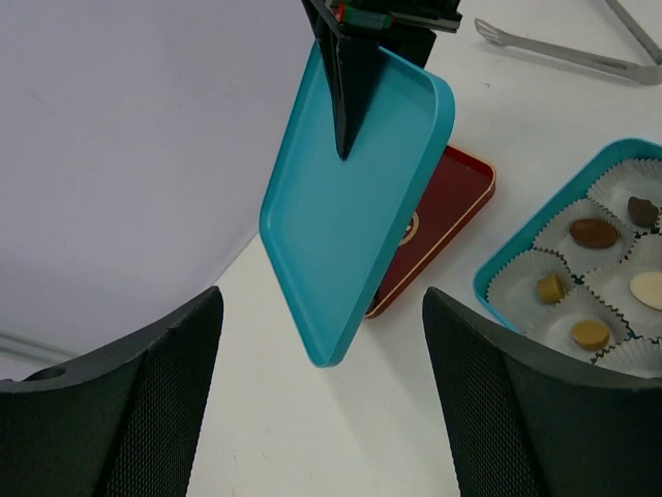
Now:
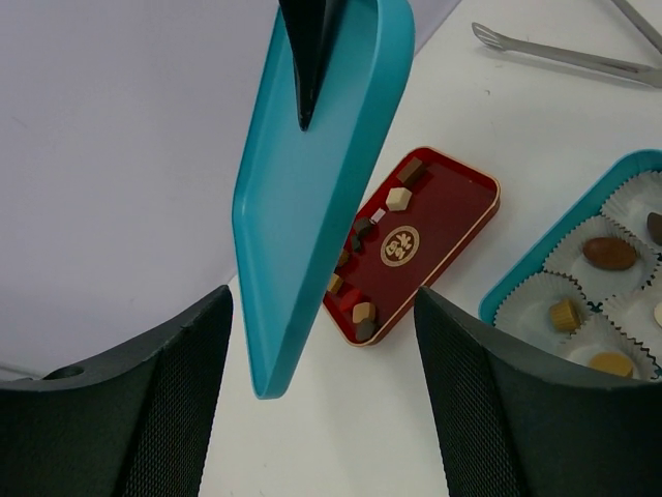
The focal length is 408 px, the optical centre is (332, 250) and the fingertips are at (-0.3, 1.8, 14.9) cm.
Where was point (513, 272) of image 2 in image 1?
[505, 249]
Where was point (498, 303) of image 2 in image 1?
[490, 277]
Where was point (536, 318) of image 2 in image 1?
[525, 291]
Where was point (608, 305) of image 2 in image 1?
[590, 278]
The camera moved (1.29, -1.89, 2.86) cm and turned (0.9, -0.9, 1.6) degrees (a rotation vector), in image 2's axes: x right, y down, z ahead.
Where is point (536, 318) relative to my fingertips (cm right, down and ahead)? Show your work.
Same point in image 1: (525, 291)
Lens distortion: small
Corrected for the turn = (525, 291) rotated by (-0.9, 0.9, -1.6) degrees = (534, 292)
Disparity in y = 292 - 318 = -26 px
Pixels from centre = 292 - 250 = 42 px
Depth = (focal length * move down - pixels from centre * move ahead) / disparity = (408 * (-1.89) - 42 * 2.86) / (-26) = (-771.12 - 120.12) / (-26) = -891.24 / (-26) = 34.3 cm
Right of the camera ≈ 17.4 cm
Down from the camera ≈ 5.7 cm
From the fingertips = (right, down, depth) - fingertips = (17.4, 5.7, 34.3) - (-0.3, 1.8, 14.9) = (17.7, 3.9, 19.4) cm
Between the fingers? no
